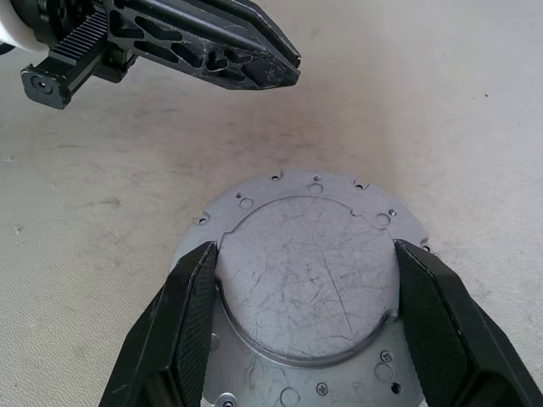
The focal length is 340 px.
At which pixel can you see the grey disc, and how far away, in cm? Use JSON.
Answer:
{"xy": [309, 283], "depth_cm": 9.6}

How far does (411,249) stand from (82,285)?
121 mm

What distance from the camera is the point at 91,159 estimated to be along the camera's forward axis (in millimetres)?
177

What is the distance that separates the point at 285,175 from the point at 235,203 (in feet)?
0.070

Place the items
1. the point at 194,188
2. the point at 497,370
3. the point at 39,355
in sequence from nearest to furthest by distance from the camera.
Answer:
the point at 497,370
the point at 39,355
the point at 194,188

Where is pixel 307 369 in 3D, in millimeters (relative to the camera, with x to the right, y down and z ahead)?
(10, 42, 84)

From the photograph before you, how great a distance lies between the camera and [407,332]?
8.8cm

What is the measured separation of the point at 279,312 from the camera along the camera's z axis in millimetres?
91

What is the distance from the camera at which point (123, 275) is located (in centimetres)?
13.4

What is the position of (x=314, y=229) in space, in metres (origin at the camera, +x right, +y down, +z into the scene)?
(0.015, 0.009, 0.106)

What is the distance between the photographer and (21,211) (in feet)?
0.507

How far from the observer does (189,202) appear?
0.523ft

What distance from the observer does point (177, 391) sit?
0.064m

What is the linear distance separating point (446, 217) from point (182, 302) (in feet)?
0.423

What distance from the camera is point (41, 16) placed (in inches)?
4.34

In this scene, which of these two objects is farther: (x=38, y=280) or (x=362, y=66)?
(x=362, y=66)

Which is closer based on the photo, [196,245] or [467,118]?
[196,245]

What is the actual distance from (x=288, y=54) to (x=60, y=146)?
0.455 ft
